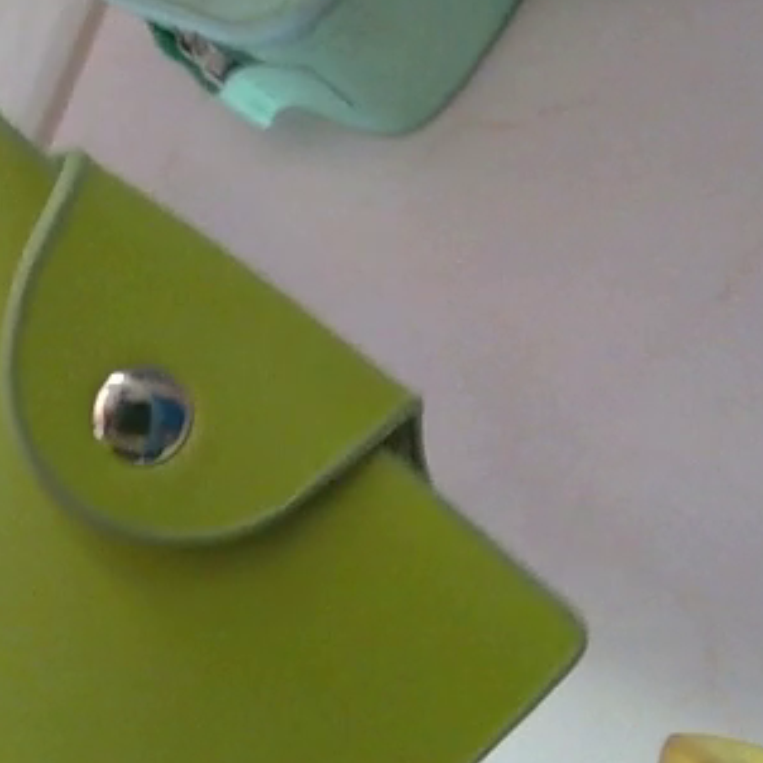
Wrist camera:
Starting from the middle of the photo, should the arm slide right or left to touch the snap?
left

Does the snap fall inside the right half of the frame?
no

